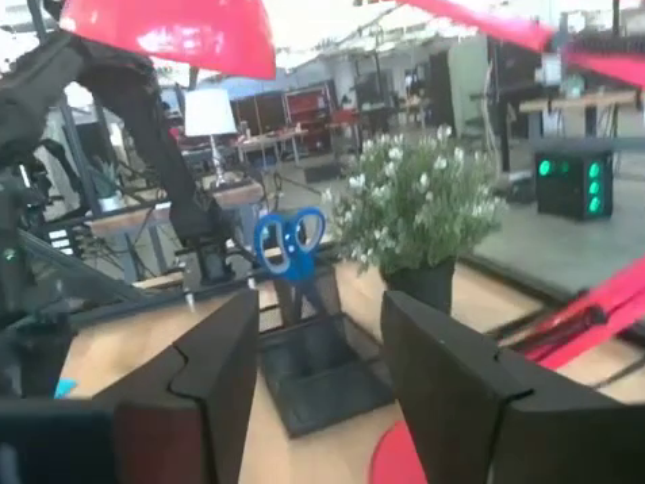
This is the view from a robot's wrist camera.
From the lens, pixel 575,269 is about 256.8 centimeters away.
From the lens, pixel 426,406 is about 8.3 centimeters away.
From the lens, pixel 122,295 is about 74.0 centimeters away.
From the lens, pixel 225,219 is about 73.8 centimeters away.
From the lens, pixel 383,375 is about 43.5 centimeters away.
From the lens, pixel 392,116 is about 437.7 centimeters away.
